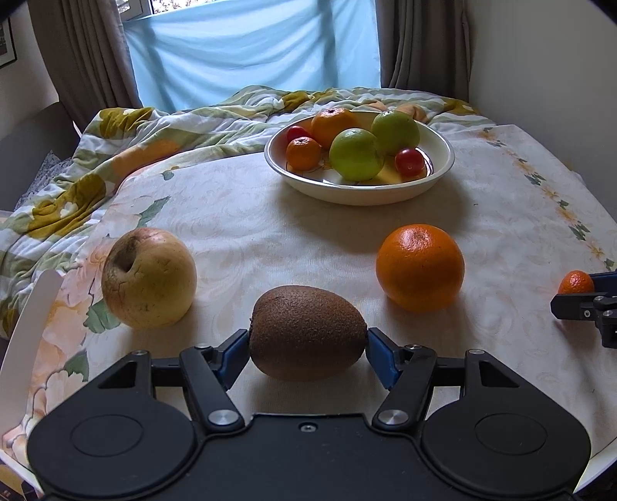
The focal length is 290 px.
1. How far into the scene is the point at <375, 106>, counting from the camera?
78.8 centimeters
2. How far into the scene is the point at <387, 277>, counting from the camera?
16.4 centimeters
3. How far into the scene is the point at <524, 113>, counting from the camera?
71.7 centimeters
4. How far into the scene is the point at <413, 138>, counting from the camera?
26.6 centimeters
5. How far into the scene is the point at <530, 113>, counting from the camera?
68.6 centimeters
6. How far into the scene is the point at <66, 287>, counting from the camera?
21.6 centimeters
